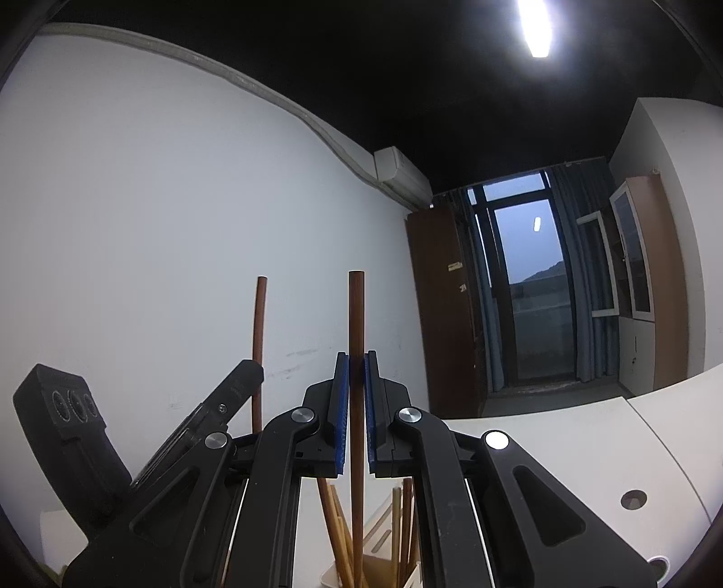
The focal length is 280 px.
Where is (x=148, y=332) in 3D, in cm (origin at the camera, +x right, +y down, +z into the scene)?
(-59.9, 9.6, 60.5)

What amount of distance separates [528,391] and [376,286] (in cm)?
208.1

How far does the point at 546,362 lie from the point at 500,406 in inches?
30.49

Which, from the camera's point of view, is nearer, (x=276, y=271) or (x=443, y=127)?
(x=276, y=271)

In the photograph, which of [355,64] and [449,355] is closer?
[355,64]

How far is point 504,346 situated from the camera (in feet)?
9.01

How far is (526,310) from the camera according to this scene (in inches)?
104.00

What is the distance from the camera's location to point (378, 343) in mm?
1640

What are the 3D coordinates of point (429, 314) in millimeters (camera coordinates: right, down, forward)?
(540, 131, 2213)

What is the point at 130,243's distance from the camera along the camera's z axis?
57.9cm

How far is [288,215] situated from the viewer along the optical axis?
1169 mm

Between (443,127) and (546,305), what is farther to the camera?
(546,305)

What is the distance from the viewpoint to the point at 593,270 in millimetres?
2017

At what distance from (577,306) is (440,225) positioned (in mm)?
1684

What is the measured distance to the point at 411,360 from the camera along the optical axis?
1998 mm

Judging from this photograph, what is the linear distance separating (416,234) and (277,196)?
4.638 ft

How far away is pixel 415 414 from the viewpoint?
0.262 feet
